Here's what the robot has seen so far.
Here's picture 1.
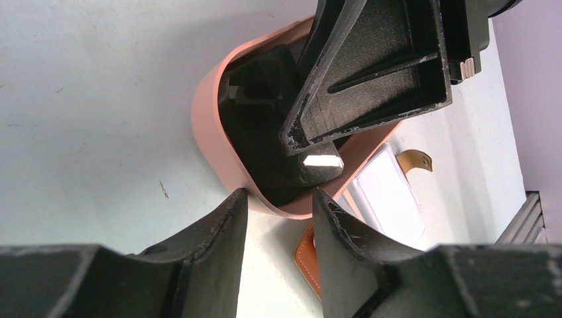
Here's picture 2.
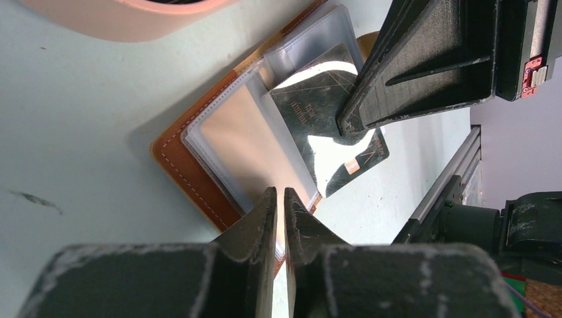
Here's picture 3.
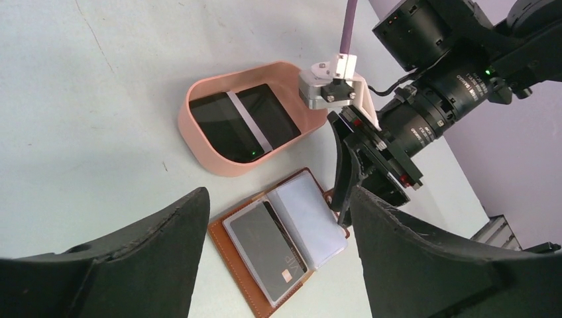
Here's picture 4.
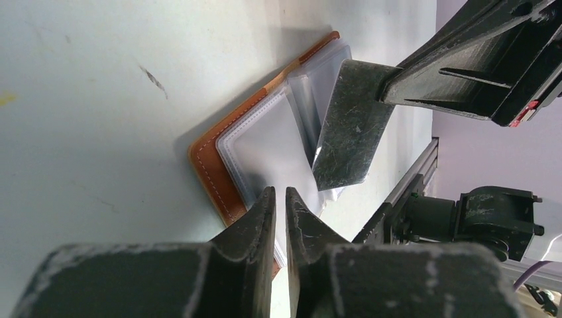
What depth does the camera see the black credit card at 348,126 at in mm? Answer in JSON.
{"result_mm": 177}

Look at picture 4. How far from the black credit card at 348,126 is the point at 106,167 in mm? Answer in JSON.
{"result_mm": 131}

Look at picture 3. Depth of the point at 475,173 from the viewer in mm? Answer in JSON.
{"result_mm": 685}

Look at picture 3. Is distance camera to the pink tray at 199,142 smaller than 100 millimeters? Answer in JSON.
{"result": false}

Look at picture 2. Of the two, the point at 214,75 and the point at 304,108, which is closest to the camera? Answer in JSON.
{"result": "point at 214,75"}

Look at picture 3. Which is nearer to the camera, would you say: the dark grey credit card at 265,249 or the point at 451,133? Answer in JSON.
{"result": "dark grey credit card at 265,249"}

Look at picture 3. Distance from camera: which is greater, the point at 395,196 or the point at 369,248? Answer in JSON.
{"result": "point at 395,196"}

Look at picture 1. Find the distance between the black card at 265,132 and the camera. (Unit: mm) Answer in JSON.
{"result_mm": 154}

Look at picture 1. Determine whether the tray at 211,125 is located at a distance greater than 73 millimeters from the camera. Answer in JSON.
{"result": true}

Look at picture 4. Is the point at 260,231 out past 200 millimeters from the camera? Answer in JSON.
{"result": false}

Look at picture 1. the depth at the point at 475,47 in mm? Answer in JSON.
{"result_mm": 126}

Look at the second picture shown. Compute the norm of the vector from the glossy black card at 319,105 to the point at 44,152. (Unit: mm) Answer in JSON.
{"result_mm": 122}

